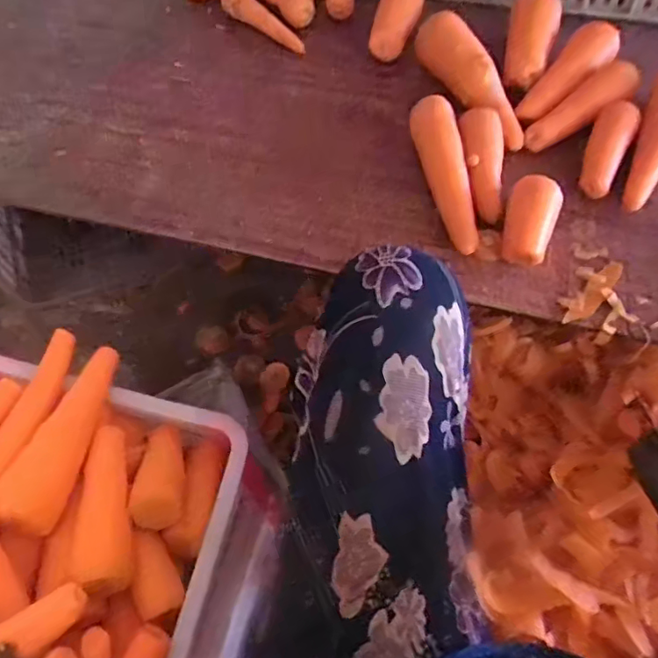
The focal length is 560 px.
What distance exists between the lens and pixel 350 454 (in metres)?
0.375

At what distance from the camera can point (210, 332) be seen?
36.82 inches

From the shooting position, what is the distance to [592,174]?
0.563 m

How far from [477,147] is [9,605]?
1.944 ft

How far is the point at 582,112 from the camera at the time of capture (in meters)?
0.594

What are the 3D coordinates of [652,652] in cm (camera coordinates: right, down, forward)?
(25.5, 25.5, 43.8)

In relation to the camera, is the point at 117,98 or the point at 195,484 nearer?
the point at 195,484

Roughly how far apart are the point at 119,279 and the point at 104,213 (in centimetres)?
43.0

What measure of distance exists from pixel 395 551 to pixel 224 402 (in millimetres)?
541

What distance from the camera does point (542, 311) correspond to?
1.691ft

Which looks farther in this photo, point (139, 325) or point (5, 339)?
point (139, 325)

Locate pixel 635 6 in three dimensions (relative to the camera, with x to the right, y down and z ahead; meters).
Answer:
(0.402, -0.423, 0.730)

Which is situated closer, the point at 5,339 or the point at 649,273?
the point at 649,273

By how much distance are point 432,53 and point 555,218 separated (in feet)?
0.907

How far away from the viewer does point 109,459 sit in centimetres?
51.1

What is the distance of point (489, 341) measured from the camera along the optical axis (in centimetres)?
57.4

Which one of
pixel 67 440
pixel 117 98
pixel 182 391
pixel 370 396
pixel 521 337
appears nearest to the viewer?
pixel 370 396

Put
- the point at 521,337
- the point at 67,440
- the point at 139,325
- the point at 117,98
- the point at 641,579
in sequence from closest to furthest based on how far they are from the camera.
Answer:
the point at 641,579 < the point at 67,440 < the point at 521,337 < the point at 117,98 < the point at 139,325

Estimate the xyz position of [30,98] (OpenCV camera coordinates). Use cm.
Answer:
(-37.4, -28.8, 69.6)

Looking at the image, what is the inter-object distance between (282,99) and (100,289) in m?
0.550

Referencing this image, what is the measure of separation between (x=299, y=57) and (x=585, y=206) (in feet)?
1.335

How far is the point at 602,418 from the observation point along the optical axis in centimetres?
54.6

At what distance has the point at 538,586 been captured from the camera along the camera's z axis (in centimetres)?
45.4
